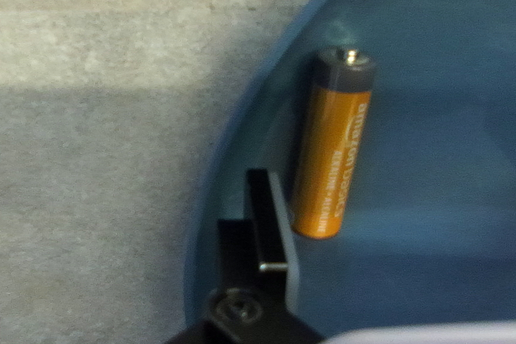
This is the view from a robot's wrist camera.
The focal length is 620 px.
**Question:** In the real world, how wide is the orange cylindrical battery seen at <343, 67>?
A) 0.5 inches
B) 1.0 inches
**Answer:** A

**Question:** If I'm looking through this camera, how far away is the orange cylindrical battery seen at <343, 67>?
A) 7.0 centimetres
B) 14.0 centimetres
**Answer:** B

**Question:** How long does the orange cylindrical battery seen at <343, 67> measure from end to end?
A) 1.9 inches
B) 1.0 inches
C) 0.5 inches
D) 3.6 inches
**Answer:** A

